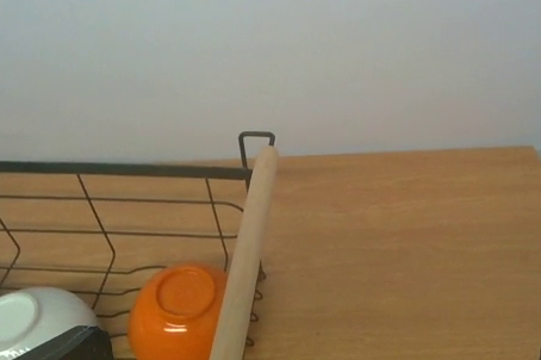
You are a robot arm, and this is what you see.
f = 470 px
**Question:** If the robot moves its gripper to the left, does the gripper head toward the white bowl at (23, 318)? Return a boolean.
**Answer:** true

**Question:** What direction should the gripper shift laterally to get farther from the orange bowl at (176, 309)?
**Answer:** right

**Question:** Would a 300 mm advance along the gripper axis leave the fingertips short of the level of the white bowl at (23, 318)? Return a boolean.
**Answer:** false

